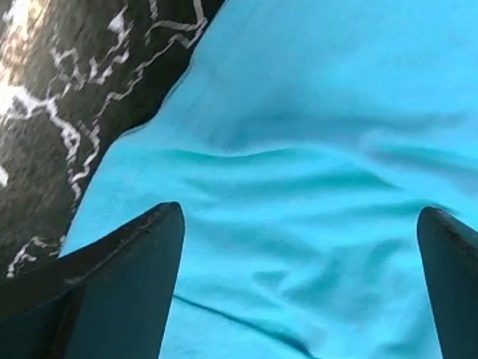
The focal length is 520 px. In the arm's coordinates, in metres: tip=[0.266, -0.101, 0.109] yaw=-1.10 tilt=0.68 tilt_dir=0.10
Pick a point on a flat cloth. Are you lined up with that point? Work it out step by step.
Flat cloth: pixel (385, 124)
Spot straight below the gripper: (245, 153)
Offset right in the image ≈ 0.071 m
Offset up in the image ≈ 0.009 m
Image right, in the arm's axes = (cos(yaw), sin(yaw)) = (cos(-1.10), sin(-1.10)) = (0.454, -0.891)
Image up, in the arm's axes = (-sin(yaw), cos(yaw)) = (0.891, 0.454)
Move = offset right × image right + offset up × image up = 0.071 × (0.454, -0.891) + 0.009 × (0.891, 0.454) = (0.040, -0.059) m
New position = tip + move = (0.266, -0.101) + (0.040, -0.059) = (0.306, -0.160) m
Distance to move = √(0.040² + (-0.059)²) = 0.071 m
Lined up (within 0.02 m)? 0.071 ≥ 0.02, so no
